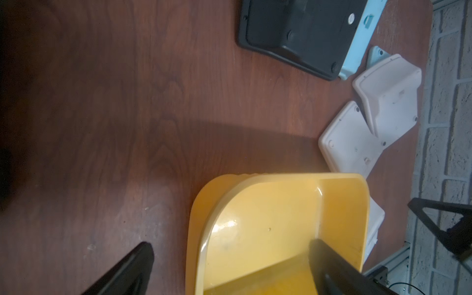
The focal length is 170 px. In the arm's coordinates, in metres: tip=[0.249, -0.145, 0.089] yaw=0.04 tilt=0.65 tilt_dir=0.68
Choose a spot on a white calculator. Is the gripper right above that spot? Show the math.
White calculator: pixel (349, 143)
Where the gripper would land: (192, 201)
Error right in the image: about 0.267 m
Error up in the image: about 0.045 m
Image right, in the arm's axes = (cos(yaw), sin(yaw)) = (cos(0.04), sin(0.04)) = (0.999, 0.040)
Image up, in the arm's axes = (-sin(yaw), cos(yaw)) = (-0.040, 0.999)
Move = error right * image right + error up * image up = 0.267 * (0.999, 0.040) + 0.045 * (-0.040, 0.999) = (0.265, 0.056) m
Goal = tip + move = (0.249, -0.145) + (0.265, 0.056) = (0.514, -0.089) m
Distance to move = sqrt(0.265^2 + 0.056^2) = 0.271 m
Lined up (within 0.02 m)? 0.271 >= 0.02, so no
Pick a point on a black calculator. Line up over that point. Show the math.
Black calculator: pixel (301, 33)
Where the gripper would land: (192, 201)
Error right in the image: about 0.110 m
Error up in the image: about 0.158 m
Image right, in the arm's axes = (cos(yaw), sin(yaw)) = (cos(0.04), sin(0.04)) = (0.999, 0.040)
Image up, in the arm's axes = (-sin(yaw), cos(yaw)) = (-0.040, 0.999)
Move = error right * image right + error up * image up = 0.110 * (0.999, 0.040) + 0.158 * (-0.040, 0.999) = (0.104, 0.162) m
Goal = tip + move = (0.249, -0.145) + (0.104, 0.162) = (0.353, 0.017) m
Distance to move = sqrt(0.104^2 + 0.162^2) = 0.193 m
Lined up before the move (within 0.02 m)? 0.193 >= 0.02, so no
